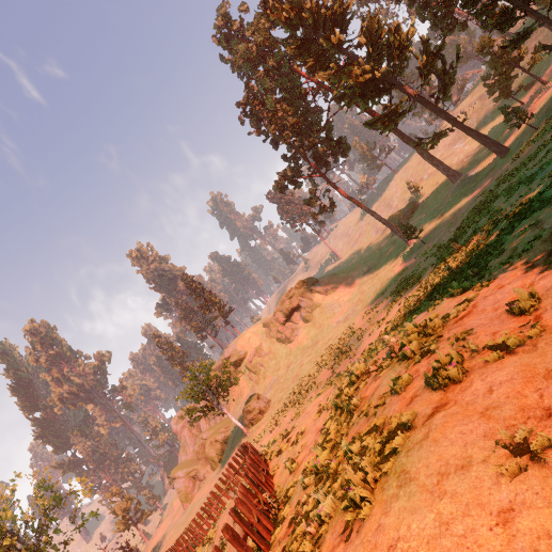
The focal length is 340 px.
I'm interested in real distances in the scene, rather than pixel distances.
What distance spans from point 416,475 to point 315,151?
46.0 m

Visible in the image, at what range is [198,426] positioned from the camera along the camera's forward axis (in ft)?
207

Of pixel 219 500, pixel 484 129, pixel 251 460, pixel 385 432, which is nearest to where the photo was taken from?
pixel 385 432

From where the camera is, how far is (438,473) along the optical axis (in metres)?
4.60

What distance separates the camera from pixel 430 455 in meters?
4.92

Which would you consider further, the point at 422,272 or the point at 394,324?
the point at 422,272

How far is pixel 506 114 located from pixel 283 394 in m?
35.4

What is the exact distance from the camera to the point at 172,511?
59.7 m

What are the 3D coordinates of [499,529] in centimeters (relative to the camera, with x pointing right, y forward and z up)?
(235, 362, -267)

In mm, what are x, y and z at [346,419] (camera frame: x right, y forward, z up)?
(1941, 9423, -3953)

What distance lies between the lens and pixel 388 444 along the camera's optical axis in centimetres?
601

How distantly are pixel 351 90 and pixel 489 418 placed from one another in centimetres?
3795

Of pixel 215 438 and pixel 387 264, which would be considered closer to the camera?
pixel 387 264

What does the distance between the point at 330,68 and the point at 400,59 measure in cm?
776

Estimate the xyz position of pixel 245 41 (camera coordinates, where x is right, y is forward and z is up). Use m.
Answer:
(-4.66, 51.51, 35.21)

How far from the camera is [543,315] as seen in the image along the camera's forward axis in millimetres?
6868

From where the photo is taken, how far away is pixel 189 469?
49.9 metres

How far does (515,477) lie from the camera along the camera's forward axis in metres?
4.00

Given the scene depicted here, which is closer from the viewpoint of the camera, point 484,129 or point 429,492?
point 429,492

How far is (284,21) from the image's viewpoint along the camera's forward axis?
38.3m

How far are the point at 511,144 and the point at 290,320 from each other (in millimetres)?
35432

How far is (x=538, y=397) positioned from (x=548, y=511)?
5.91 feet

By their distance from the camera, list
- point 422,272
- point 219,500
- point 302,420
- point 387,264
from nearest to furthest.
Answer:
point 302,420 → point 219,500 → point 422,272 → point 387,264
